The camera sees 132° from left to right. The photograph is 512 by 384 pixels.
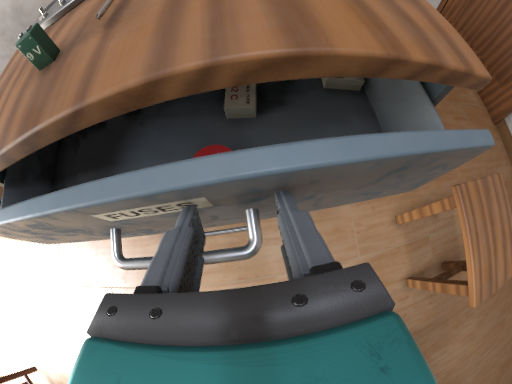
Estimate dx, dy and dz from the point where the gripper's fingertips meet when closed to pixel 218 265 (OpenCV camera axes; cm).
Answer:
(-10.5, 21.3, 51.2)

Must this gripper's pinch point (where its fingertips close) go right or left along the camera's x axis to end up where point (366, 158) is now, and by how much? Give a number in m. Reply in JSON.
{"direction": "right", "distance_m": 0.073}

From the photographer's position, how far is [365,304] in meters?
0.05

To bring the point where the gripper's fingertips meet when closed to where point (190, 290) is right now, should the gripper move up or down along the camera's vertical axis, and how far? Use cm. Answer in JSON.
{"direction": "down", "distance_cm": 3.4}

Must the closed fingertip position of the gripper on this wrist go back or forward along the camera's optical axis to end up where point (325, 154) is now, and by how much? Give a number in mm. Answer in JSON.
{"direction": "back", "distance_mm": 40}

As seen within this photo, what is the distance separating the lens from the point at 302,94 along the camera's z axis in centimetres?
29.6

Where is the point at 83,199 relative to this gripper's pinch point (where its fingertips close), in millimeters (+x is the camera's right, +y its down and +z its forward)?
(-97, -12, -41)

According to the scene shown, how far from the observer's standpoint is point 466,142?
0.11 metres

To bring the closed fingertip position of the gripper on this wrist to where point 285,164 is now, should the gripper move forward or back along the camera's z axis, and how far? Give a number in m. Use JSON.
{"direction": "back", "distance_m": 0.040}

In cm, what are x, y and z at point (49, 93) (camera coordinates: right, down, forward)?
(-15.8, -7.5, 10.6)

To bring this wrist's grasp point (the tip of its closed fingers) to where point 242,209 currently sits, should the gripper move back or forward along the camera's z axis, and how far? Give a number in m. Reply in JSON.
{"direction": "forward", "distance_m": 0.033}

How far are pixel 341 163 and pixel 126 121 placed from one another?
32.5 centimetres

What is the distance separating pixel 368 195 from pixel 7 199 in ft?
1.57

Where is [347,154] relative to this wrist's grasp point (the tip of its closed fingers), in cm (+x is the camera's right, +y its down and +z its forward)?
(6.1, -3.7, -4.0)

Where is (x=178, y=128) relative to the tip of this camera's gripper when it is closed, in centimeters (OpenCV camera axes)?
(-9.6, -10.5, 13.6)

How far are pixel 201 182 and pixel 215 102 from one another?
0.22m

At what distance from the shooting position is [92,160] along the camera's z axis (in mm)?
283

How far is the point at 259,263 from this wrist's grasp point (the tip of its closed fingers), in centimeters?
54.9

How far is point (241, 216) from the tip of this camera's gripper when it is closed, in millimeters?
66

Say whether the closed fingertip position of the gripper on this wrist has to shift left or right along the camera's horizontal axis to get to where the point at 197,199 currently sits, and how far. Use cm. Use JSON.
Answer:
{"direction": "left", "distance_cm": 2.4}
